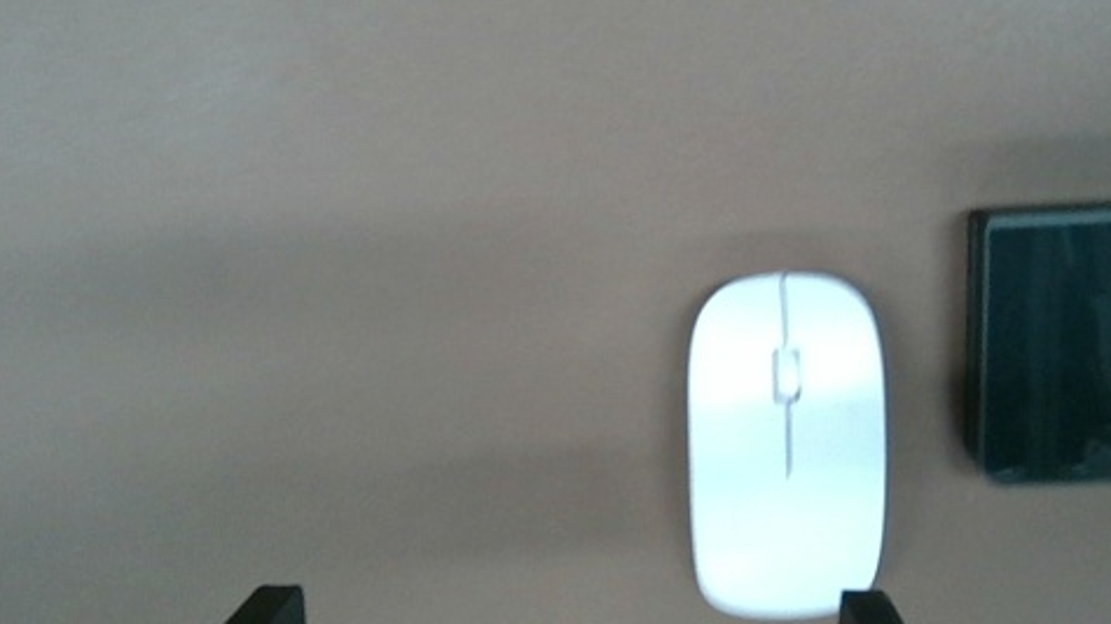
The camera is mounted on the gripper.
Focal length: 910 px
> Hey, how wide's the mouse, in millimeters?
about 56 mm
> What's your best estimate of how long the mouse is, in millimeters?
about 108 mm
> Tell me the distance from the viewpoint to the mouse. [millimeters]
about 257 mm
